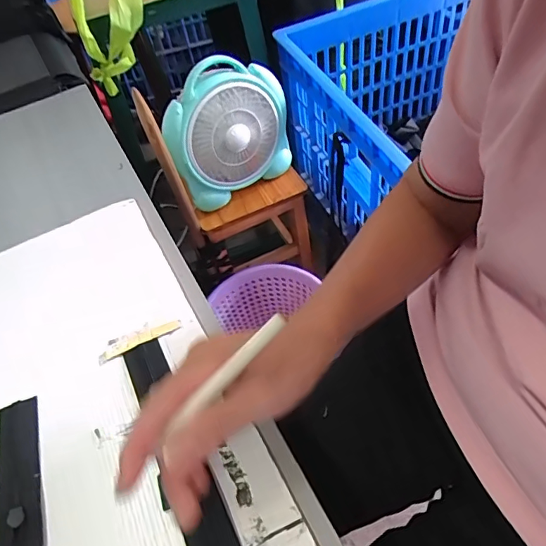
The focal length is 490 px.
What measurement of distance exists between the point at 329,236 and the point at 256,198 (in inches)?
13.27

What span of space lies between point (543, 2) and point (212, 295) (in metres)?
0.851

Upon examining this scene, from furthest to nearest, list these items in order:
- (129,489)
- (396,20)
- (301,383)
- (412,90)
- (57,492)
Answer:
(412,90), (396,20), (57,492), (301,383), (129,489)

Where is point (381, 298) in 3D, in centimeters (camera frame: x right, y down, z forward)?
(8.8, 2.1, 39.5)

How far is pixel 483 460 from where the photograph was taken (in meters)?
0.437

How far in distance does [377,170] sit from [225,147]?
0.893 feet

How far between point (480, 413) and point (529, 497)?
0.071 meters

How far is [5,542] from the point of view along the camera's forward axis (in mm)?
317

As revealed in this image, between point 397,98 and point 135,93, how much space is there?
2.494ft

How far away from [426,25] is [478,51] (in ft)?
3.169

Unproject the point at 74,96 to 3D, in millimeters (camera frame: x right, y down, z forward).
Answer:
(-284, -251, 699)

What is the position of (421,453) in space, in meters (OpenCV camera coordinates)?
(0.149, 0.181, 0.487)

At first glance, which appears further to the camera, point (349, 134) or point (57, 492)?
point (349, 134)

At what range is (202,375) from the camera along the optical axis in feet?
0.899

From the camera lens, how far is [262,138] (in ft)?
2.960

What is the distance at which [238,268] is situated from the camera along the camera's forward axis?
40.59 inches

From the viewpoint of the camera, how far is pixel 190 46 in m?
1.709

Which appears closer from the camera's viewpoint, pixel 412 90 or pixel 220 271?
pixel 220 271

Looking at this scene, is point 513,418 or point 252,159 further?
point 252,159

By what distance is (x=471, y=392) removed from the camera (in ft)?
1.323

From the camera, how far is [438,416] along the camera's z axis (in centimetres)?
48.9

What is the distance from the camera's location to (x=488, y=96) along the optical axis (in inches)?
10.91

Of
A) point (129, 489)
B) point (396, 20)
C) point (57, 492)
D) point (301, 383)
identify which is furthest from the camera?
point (396, 20)
